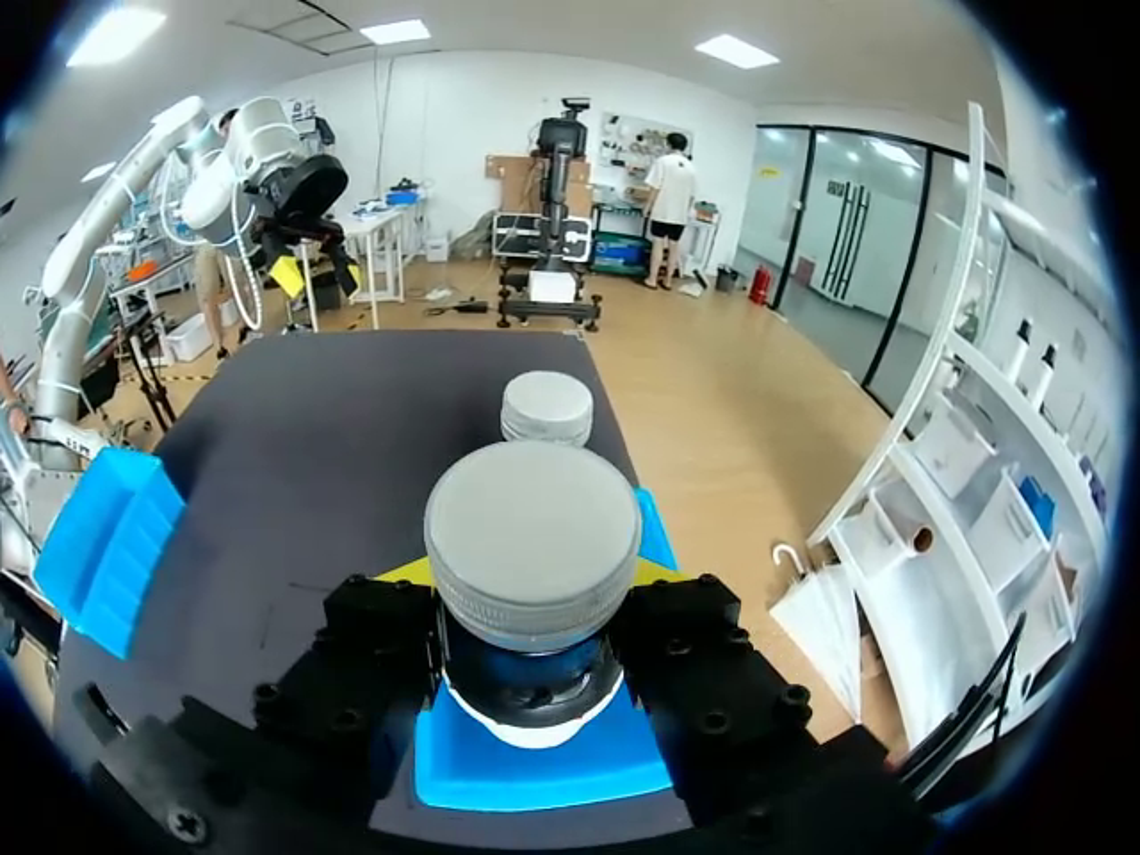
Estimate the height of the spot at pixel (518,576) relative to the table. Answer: ~24.2 cm
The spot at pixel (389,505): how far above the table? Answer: ~0.0 cm
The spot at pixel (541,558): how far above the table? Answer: ~24.3 cm
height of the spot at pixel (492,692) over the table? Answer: ~18.5 cm
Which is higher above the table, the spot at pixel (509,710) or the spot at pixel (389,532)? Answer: the spot at pixel (509,710)
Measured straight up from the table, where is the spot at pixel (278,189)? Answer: ~29.3 cm
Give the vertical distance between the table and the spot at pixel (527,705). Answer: ~18.3 cm
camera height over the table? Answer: ~29.7 cm
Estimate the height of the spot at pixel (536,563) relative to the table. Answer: ~24.3 cm
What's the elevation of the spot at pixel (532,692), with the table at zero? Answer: ~19.0 cm
